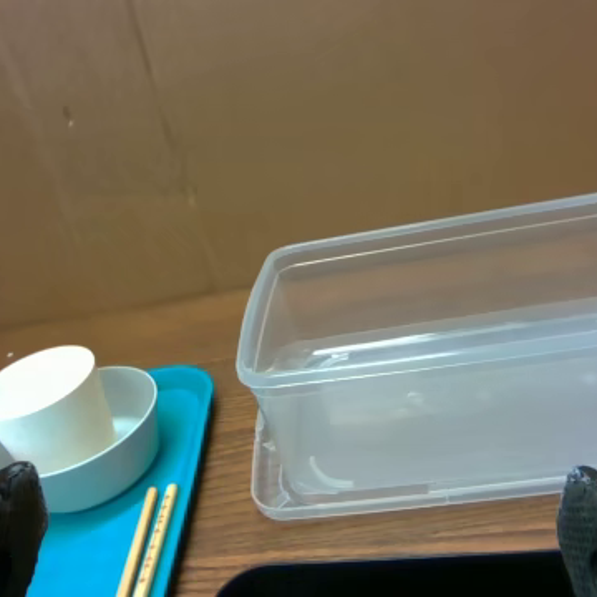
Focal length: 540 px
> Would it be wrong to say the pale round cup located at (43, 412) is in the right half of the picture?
Yes.
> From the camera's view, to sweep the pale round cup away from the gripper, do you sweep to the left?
Yes.
